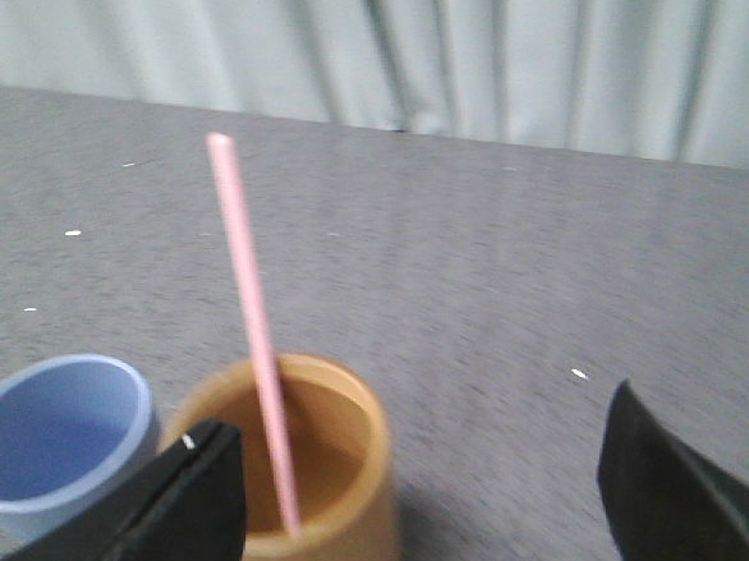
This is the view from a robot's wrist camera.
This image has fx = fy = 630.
Q: State the gripper-frame displacement from the fingertips to the pale pink chopstick. Answer in metres. Roughly is fine. Format: JSON Use signs: + is right and down and forward.
A: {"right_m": -0.07, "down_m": -0.04, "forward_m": 0.15}
Q: How far are you from the blue cup? Measure from the fingertips. Answer in metres. Roughly is fine. Format: JSON
A: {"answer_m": 0.26}
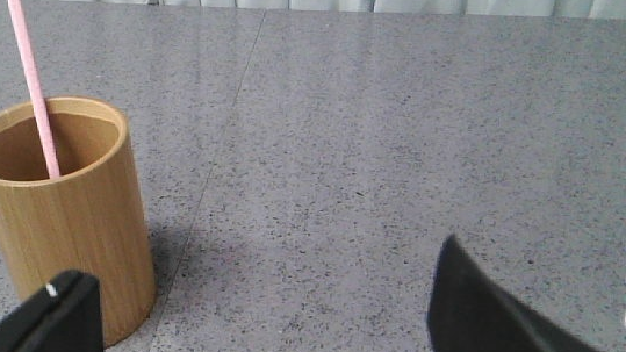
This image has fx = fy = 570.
Q: How far are you from the bamboo cup? Measure from the fingertips. Answer in metres. Roughly is fine. Format: JSON
A: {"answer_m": 0.19}
